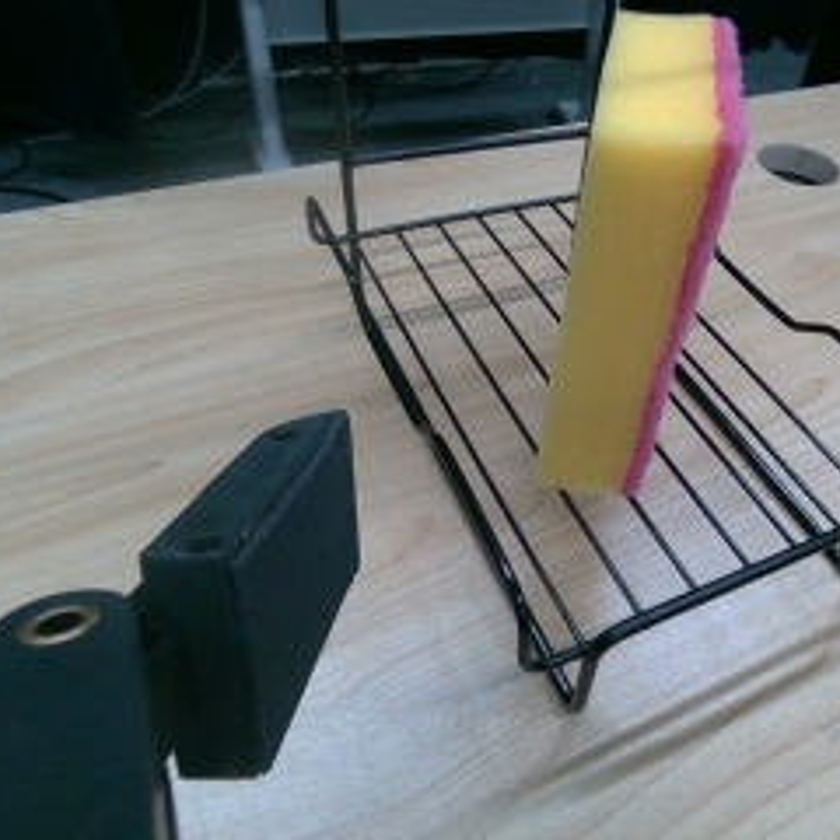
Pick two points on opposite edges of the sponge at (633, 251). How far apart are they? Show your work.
Real span ≈ 2.9 cm
Opposite edges: (574, 240), (708, 266)
Span in pixels = √((708 - 574)² + (266 - 240)²) = 136 px
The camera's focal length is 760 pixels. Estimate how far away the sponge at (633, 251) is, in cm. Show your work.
Distance from the camera = focal length × real span / span in pixels = 760 × 2.9 / 136 = 16.2 cm
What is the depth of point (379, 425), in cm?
27.7
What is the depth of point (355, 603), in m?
0.228
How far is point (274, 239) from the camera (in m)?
0.348
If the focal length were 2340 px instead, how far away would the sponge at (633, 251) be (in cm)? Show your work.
Distance from the camera = focal length × real span / span in pixels = 2340 × 2.9 / 136 = 49.9 cm
